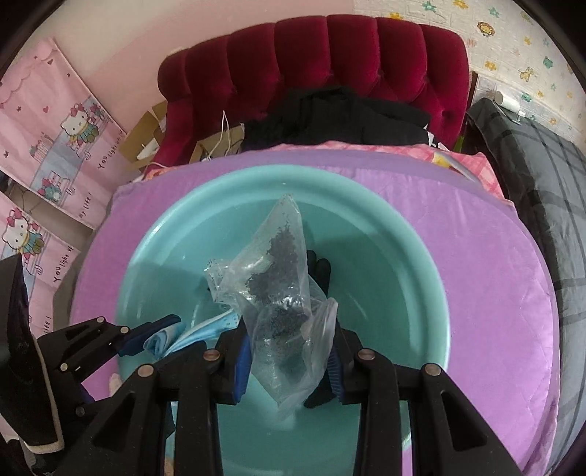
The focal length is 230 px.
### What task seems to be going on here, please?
Picking up a clear plastic bag

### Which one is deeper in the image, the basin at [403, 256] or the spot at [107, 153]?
The spot at [107, 153]

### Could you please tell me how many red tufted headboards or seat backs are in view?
Just one

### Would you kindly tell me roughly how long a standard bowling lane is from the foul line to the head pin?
A standard bowling lane is about 60 feet, or roughly 18 metres, from the foul line to the head pin.

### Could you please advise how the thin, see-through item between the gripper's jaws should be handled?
Please grip it gently but securely, as thin plastic can slip or tear.

